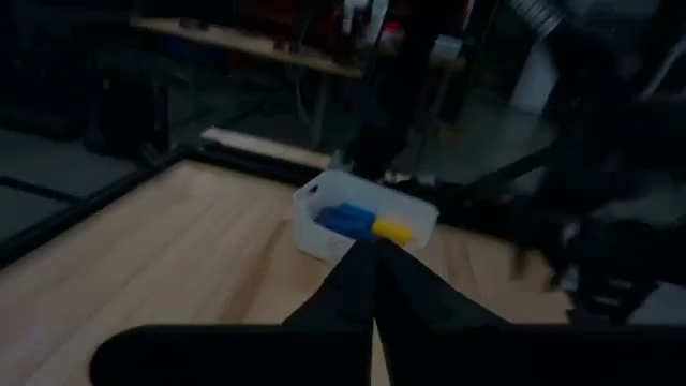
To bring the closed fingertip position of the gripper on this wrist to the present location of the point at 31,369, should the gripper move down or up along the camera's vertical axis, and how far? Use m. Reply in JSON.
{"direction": "down", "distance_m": 0.130}

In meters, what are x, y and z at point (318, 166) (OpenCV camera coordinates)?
(-0.058, -0.065, 0.752)

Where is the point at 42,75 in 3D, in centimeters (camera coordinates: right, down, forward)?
(-183.4, -73.1, 207.4)

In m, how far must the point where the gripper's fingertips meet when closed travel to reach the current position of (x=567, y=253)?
0.367

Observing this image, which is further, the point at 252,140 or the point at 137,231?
the point at 252,140

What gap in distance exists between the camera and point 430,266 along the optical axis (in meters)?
0.541

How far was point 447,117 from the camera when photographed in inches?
139.37

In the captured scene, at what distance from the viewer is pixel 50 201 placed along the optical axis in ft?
5.420

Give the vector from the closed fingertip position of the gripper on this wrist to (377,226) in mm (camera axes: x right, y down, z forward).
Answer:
(41, 29, 450)

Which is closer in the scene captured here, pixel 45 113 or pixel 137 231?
pixel 137 231

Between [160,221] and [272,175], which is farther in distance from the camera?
[272,175]

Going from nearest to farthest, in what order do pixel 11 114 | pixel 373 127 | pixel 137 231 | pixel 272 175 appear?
pixel 137 231
pixel 373 127
pixel 272 175
pixel 11 114

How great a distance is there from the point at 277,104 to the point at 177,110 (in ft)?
3.012

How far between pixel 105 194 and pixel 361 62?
2.108 m

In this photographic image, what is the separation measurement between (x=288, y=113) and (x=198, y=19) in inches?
45.77

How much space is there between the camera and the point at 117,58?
279.6 cm

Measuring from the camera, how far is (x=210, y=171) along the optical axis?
0.662m

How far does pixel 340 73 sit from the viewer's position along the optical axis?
233.2 cm

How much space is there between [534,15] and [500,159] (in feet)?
10.249

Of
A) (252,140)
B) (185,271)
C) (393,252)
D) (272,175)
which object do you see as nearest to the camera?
(393,252)

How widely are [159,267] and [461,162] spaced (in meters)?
2.871

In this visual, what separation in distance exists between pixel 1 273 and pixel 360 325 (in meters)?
0.493

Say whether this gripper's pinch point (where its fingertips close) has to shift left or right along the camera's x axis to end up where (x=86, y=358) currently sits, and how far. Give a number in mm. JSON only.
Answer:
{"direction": "left", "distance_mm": 248}

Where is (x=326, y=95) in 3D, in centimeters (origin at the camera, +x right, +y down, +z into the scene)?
(-15.4, -79.2, 273.3)

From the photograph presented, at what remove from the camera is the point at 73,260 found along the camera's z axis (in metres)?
0.408

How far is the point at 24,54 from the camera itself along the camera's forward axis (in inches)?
82.07

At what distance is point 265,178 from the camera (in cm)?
68.1
